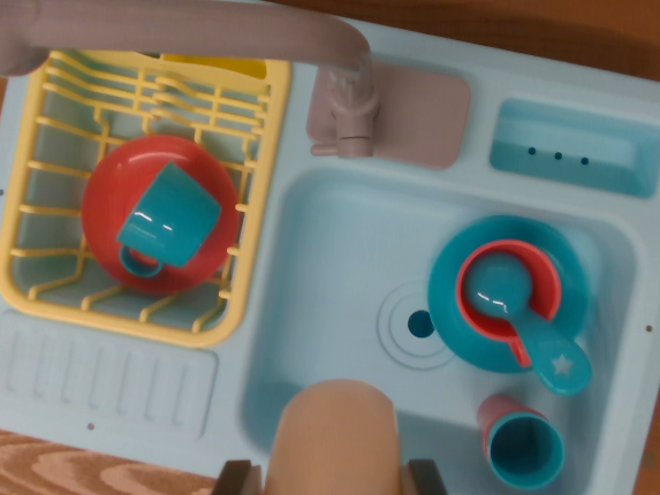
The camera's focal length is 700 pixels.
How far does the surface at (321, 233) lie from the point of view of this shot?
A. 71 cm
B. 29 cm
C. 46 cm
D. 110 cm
C
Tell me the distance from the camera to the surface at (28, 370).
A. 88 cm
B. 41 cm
B
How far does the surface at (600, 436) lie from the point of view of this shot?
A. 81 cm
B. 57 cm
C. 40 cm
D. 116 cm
C
